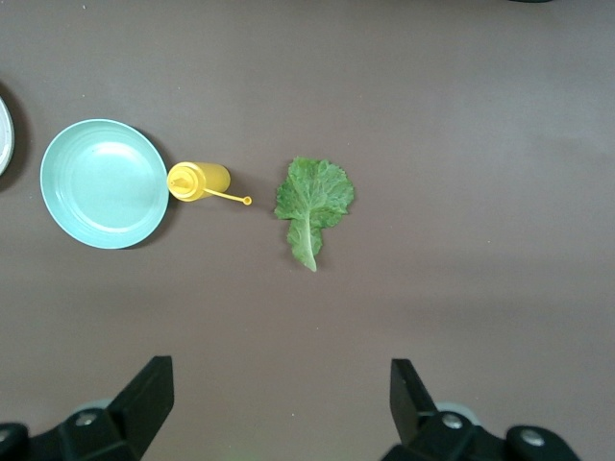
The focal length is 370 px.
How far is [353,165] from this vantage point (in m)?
0.581

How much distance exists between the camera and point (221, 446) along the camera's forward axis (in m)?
0.668

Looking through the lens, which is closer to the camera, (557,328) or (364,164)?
(364,164)

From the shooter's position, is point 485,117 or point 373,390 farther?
point 373,390

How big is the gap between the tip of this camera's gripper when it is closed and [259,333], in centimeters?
48.6

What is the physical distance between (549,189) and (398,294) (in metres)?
0.290

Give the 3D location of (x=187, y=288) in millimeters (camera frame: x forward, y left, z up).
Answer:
(619, 203, -94)

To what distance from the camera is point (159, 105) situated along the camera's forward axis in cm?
56.8

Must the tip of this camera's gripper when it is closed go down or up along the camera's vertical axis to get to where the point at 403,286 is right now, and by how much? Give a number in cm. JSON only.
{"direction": "down", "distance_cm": 3.0}

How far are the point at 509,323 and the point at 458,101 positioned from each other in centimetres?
37.4

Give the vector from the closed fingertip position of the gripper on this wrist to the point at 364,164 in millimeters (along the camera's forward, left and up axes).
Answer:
(416, -96, 165)

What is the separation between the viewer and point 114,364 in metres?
0.644

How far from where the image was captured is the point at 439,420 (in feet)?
0.347

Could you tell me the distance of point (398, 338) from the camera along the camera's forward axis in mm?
628

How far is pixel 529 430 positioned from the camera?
98 mm

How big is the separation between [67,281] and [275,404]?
412 millimetres

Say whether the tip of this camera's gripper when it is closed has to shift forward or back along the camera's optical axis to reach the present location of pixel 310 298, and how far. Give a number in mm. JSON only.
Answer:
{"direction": "forward", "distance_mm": 455}

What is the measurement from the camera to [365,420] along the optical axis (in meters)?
0.655

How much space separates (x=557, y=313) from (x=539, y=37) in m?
0.437

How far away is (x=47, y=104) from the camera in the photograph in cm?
57.0

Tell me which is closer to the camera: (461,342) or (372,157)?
(372,157)

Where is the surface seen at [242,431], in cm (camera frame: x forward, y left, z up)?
(66.3, 12.1, -35.8)

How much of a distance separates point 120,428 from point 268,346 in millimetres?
540

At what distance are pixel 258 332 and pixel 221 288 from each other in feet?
0.324

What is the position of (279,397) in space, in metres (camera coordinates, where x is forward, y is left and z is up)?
(0.650, 0.054, -0.290)
